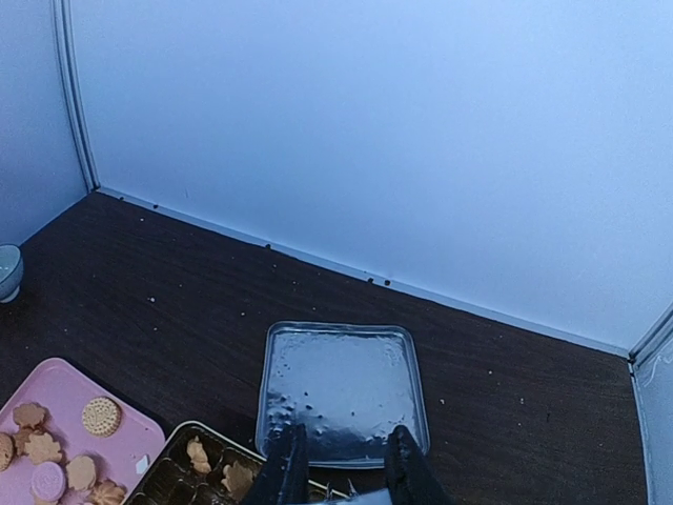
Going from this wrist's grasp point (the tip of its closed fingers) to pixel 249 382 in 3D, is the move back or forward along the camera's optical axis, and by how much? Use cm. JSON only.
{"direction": "forward", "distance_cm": 29.4}

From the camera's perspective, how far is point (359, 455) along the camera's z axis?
1.086ft

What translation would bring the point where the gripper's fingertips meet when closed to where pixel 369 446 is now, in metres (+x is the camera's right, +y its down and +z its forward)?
(0.028, 0.153, 0.247)

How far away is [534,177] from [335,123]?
0.868 ft

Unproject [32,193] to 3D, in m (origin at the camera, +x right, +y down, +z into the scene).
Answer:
(-0.642, -0.118, 0.539)

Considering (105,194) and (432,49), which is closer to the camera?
(432,49)

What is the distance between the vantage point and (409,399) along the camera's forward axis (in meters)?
0.390

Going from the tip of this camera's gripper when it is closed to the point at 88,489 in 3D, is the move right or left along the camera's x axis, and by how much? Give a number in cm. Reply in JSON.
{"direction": "left", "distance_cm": 25.3}

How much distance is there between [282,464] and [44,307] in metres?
0.553

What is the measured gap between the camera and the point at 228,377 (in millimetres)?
387

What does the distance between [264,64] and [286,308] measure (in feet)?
1.096

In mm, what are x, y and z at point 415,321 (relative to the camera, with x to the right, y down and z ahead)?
(104, 100, 489)

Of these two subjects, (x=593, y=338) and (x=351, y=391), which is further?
(x=593, y=338)

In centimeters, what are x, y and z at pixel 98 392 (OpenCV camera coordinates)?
(-28.6, 16.8, 32.9)

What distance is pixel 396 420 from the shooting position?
0.367 metres

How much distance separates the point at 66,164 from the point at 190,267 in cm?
43.8

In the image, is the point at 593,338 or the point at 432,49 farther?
the point at 593,338

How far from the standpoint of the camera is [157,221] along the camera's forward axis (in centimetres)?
59.8

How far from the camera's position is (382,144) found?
44.4 cm

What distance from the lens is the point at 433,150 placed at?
42.6cm

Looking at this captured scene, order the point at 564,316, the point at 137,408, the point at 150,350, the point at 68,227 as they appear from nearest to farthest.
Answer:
the point at 137,408 → the point at 150,350 → the point at 564,316 → the point at 68,227

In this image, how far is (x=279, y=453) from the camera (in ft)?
0.250

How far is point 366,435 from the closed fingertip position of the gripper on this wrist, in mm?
297

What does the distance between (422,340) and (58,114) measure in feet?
2.665

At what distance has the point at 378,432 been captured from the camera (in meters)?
0.353

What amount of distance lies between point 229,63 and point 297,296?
347 millimetres

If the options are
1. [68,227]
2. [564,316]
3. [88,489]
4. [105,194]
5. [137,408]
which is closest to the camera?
[88,489]
